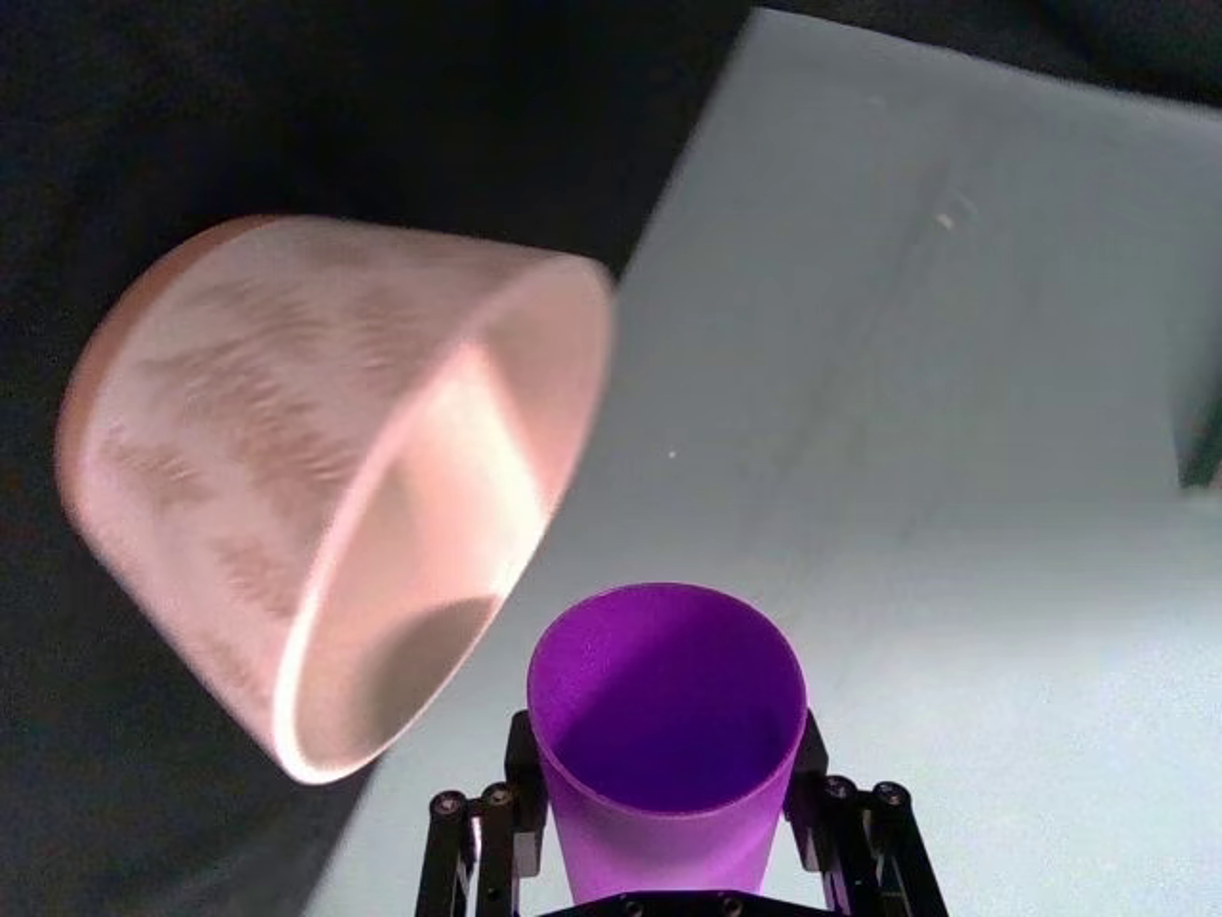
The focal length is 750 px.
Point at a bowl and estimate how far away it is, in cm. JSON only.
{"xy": [230, 421], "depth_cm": 13.2}
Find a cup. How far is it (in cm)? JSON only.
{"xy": [665, 736], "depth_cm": 16.4}
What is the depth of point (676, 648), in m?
0.162
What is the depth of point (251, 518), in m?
0.126
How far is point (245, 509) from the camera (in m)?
0.127
